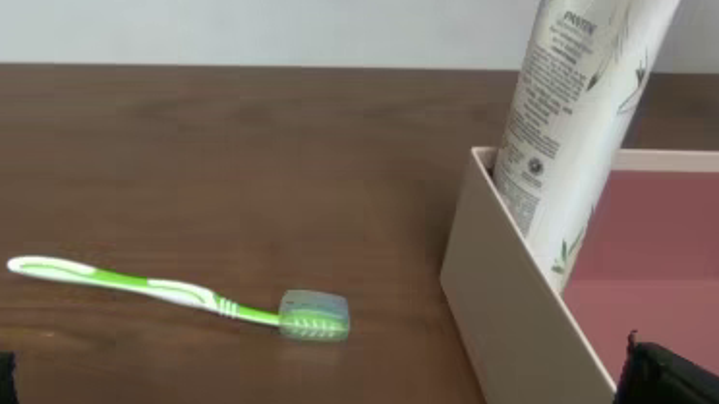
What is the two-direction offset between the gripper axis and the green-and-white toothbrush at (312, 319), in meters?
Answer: right: 0.004 meters; down: 0.142 meters
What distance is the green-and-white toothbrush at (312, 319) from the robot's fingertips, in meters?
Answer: 0.229 meters
